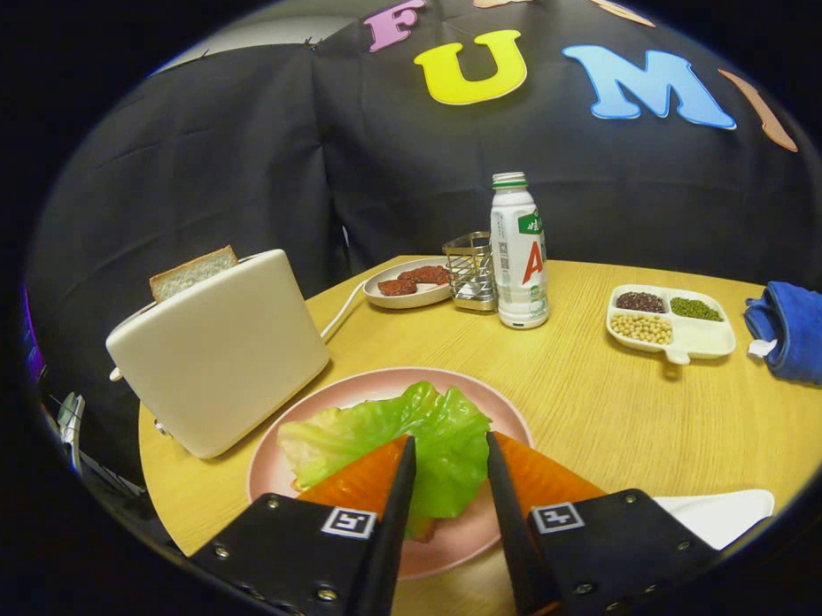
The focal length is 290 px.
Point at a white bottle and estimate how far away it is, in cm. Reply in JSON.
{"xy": [515, 216], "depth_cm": 27.5}
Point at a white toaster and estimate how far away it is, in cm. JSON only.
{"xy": [219, 350], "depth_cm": 19.4}
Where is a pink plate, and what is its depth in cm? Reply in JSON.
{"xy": [467, 535], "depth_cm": 12.7}
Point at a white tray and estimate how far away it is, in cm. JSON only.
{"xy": [700, 342], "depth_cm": 22.0}
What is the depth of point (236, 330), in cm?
20.9
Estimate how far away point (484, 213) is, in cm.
63.8
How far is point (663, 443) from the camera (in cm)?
15.4
